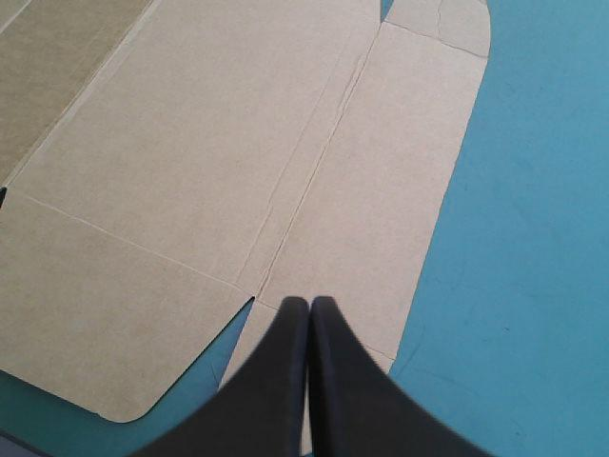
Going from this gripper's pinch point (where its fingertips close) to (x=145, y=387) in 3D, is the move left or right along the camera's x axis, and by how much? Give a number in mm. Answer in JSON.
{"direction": "left", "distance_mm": 97}

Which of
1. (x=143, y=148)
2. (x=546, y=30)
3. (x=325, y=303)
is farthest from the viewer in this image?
(x=546, y=30)

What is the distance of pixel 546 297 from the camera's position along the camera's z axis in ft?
1.095

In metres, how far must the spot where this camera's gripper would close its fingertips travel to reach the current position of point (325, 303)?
0.012

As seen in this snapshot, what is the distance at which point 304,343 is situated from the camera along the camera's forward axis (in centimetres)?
9.6

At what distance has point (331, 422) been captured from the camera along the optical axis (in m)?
0.068

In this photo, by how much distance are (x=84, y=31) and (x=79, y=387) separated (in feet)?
0.908

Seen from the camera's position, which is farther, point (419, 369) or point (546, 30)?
point (546, 30)

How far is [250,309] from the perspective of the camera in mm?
310

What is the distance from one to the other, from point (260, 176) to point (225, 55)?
0.116 meters

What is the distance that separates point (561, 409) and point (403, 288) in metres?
0.123

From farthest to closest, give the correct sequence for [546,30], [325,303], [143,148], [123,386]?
1. [546,30]
2. [143,148]
3. [123,386]
4. [325,303]

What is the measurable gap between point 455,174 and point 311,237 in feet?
0.413

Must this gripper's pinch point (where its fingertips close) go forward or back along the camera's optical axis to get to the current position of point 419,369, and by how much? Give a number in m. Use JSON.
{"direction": "forward", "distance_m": 0.183}

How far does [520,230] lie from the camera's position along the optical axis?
1.156 ft

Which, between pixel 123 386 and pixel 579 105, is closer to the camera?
pixel 123 386

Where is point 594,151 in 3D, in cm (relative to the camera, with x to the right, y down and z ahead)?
(23.8, -4.5, 38.8)

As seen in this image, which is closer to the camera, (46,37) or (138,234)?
(138,234)

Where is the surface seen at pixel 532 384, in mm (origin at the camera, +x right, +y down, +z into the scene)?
(149, 116, 309)

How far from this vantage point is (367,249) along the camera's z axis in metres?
0.335

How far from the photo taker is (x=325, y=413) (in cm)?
7.4

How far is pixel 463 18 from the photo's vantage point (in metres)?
0.435

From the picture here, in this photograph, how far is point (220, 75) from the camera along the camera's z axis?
0.384m

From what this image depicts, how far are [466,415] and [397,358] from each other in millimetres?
53

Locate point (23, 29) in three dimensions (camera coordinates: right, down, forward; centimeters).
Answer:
(-22.7, -14.4, 38.5)

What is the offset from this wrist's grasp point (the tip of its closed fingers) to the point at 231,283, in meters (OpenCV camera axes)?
(-0.050, 0.019, 0.194)

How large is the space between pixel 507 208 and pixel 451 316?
99 millimetres
